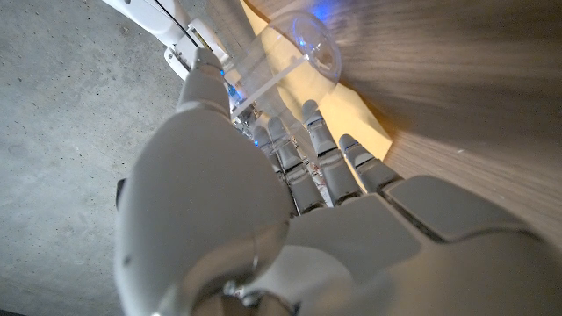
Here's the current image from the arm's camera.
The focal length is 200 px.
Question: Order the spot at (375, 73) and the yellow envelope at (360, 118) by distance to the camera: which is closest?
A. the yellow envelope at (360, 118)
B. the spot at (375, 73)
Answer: B

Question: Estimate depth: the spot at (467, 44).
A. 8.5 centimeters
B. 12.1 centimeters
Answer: A

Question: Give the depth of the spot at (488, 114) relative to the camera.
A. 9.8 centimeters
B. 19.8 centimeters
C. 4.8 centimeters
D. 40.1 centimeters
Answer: A

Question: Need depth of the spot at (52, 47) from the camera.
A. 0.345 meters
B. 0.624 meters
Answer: B

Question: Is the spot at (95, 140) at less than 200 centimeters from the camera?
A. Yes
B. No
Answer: A

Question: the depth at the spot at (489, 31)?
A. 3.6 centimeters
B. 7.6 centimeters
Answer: B

